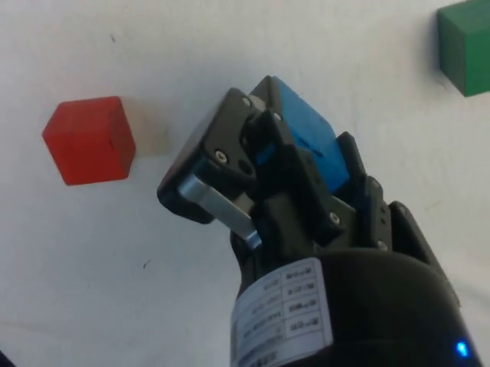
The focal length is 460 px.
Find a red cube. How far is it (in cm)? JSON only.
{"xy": [87, 135], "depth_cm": 34.1}
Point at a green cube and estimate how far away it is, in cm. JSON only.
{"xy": [463, 22], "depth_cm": 31.7}
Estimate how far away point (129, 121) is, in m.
0.392
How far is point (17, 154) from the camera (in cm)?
41.1
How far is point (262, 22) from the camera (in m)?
0.343
